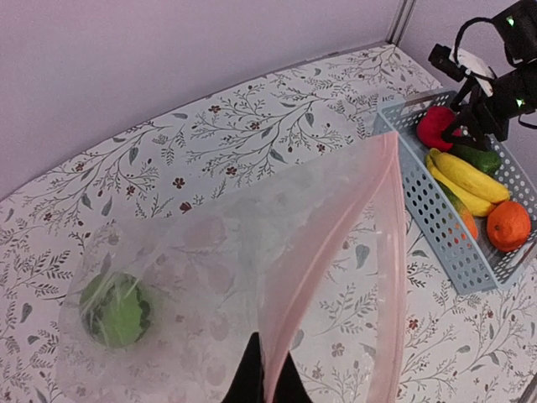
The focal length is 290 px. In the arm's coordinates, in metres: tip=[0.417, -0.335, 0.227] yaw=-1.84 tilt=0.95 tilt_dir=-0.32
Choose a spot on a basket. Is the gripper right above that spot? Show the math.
Basket: pixel (476, 268)
Spot straight below the gripper: (253, 342)
Error right in the image ≈ 0.262 m
Error up in the image ≈ 0.058 m
Image right, in the arm's axes = (cos(yaw), sin(yaw)) = (cos(-1.84), sin(-1.84)) = (-0.266, -0.964)
Image up, in the arm's axes = (-sin(yaw), cos(yaw)) = (0.964, -0.266)
Move = error right × image right + error up × image up = 0.262 × (-0.266, -0.964) + 0.058 × (0.964, -0.266) = (-0.014, -0.268) m
Target = tip + move = (0.417, -0.335) + (-0.014, -0.268) = (0.403, -0.603) m
Distance to move = √((-0.014)² + (-0.268)²) = 0.268 m
Lined up (within 0.02 m)? 0.268 ≥ 0.02, so no
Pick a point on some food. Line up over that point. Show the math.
Food: pixel (457, 170)
Spot straight below the gripper: (253, 342)
Error right in the image ≈ 0.284 m
Error up in the image ≈ 0.201 m
Image right, in the arm's axes = (cos(yaw), sin(yaw)) = (cos(-1.84), sin(-1.84)) = (-0.266, -0.964)
Image up, in the arm's axes = (-sin(yaw), cos(yaw)) = (0.964, -0.266)
Move = error right × image right + error up × image up = 0.284 × (-0.266, -0.964) + 0.201 × (0.964, -0.266) = (0.118, -0.327) m
Target = tip + move = (0.417, -0.335) + (0.118, -0.327) = (0.535, -0.662) m
Distance to move = √(0.118² + (-0.327)²) = 0.348 m
Lined up already (within 0.02 m)? 0.348 ≥ 0.02, so no
